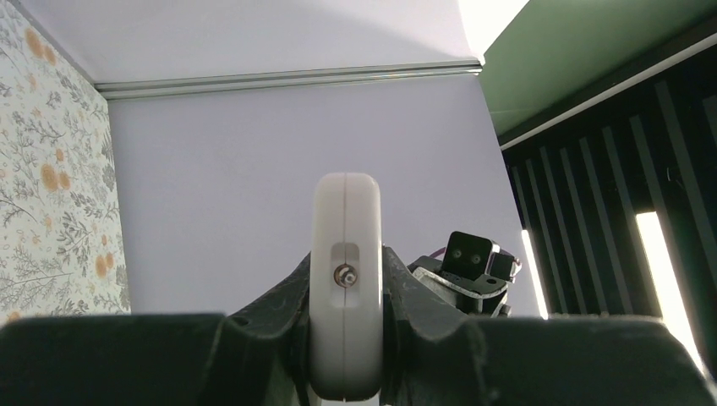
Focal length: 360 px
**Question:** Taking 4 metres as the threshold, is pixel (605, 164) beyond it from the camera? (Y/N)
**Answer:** N

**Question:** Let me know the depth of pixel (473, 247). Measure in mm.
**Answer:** It's roughly 329 millimetres from the lens.

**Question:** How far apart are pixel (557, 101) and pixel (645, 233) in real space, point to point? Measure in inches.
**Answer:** It comes to 32.6 inches.

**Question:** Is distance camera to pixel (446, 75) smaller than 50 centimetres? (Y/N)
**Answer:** N

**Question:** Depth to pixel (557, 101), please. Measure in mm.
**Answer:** Its depth is about 1994 millimetres.

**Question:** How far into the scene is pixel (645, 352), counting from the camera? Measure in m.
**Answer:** Pixel (645, 352) sits about 0.033 metres away.

